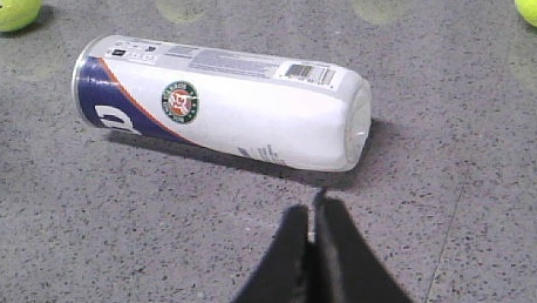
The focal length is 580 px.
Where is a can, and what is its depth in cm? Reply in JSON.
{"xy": [286, 112], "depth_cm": 36.3}
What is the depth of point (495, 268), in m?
0.325
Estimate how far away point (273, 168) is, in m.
0.408
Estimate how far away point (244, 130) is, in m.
0.377
